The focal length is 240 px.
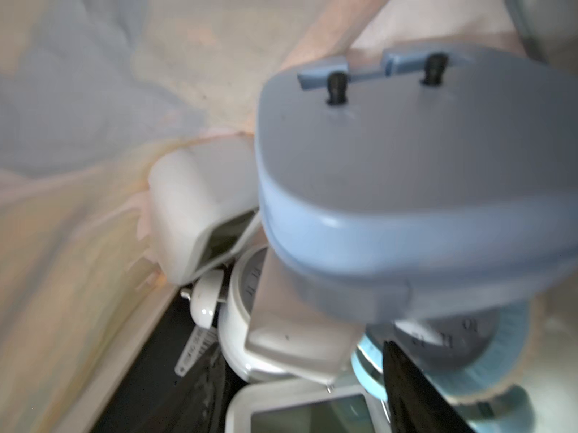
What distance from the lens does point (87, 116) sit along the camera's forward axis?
6.6 centimetres

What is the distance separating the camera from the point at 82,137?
69 millimetres

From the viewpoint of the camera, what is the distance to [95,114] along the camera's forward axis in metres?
0.07

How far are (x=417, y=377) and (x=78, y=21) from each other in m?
0.12

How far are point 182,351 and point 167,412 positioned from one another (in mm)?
101

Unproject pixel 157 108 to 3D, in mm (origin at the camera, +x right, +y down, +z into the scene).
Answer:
(-40, -31, 76)

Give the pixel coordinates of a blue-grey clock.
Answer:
[426,168]

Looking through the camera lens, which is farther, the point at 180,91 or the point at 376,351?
the point at 376,351

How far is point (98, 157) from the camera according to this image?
78 mm

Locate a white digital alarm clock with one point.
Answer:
(302, 409)

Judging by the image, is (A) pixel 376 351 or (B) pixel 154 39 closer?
(B) pixel 154 39

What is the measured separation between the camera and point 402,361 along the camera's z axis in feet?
0.26

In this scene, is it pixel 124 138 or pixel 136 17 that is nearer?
pixel 136 17

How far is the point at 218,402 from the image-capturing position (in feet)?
0.29

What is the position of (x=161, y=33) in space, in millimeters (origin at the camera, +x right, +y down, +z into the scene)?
(-31, -41, 60)

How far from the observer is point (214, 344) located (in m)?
0.09

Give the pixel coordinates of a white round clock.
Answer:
(236, 323)

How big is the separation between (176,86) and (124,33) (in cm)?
1.7

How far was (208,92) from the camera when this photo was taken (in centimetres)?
8.0
